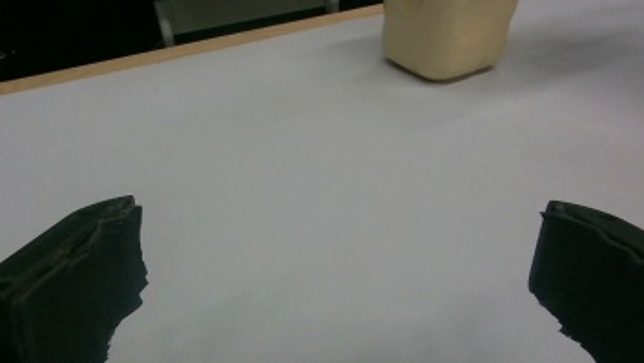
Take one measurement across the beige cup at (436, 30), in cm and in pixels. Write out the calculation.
True span ≈ 9.7 cm
Endpoints: (384, 30), (508, 30)
Span in pixels = 508 − 384 = 124 px
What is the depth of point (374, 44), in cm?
39.5
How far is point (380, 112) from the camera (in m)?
0.293
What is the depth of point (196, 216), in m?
0.218
